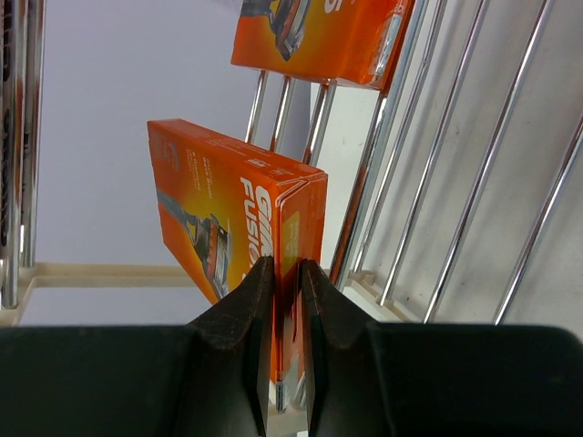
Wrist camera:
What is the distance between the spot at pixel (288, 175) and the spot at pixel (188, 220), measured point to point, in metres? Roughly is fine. 0.11 metres
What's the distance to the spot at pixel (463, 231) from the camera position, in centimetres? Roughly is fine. 33 centimetres
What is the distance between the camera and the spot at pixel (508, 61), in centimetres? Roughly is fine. 30 centimetres
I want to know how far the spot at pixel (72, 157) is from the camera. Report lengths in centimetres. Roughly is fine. 49 centimetres
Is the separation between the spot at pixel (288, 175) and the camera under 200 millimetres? Yes
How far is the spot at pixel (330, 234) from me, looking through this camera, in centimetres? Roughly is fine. 53 centimetres
